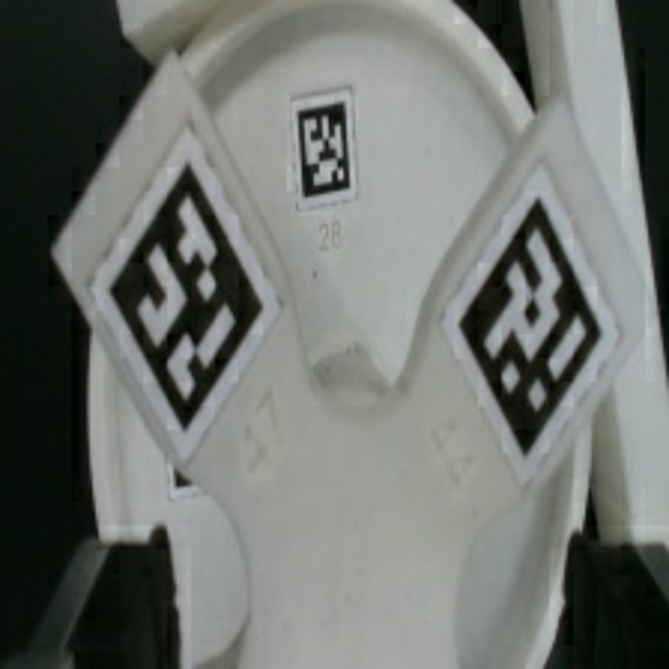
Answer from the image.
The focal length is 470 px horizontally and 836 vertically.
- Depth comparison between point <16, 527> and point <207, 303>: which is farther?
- point <16, 527>
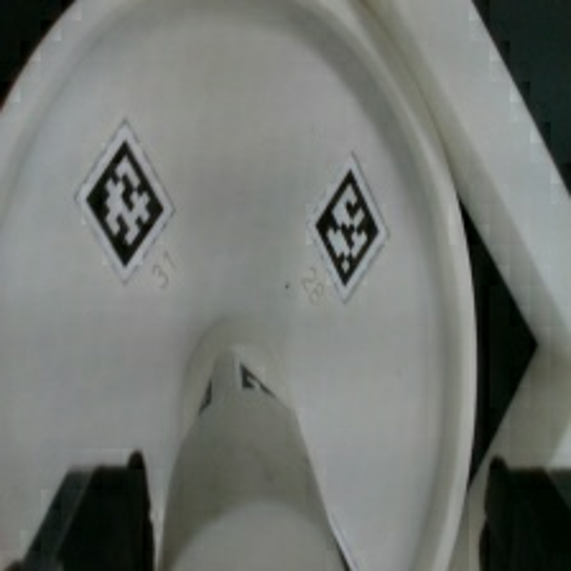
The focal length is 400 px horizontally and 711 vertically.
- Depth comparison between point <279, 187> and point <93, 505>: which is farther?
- point <279, 187>
